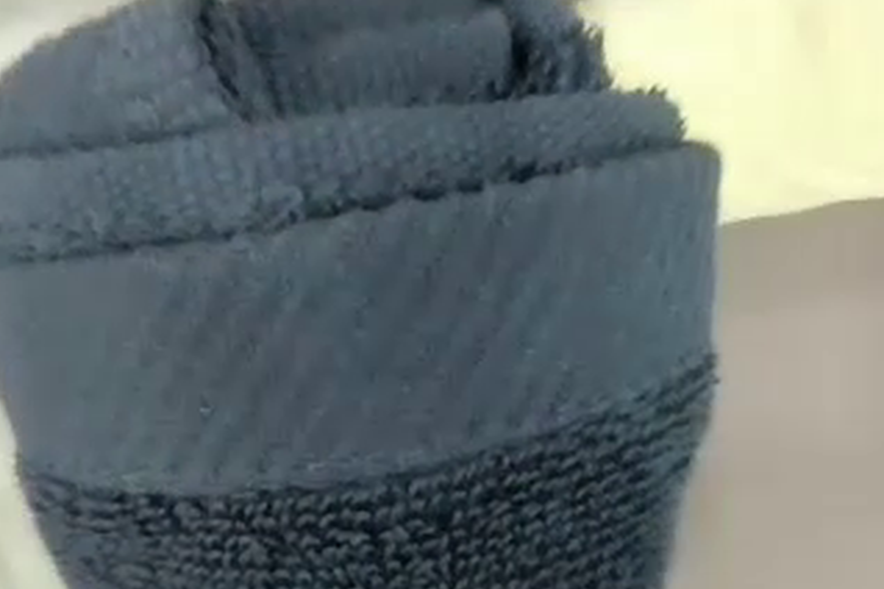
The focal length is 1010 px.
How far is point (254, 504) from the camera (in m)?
0.08
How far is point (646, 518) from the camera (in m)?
0.09
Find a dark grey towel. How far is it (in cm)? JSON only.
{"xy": [354, 493], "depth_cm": 7.5}
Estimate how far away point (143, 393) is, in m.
0.07
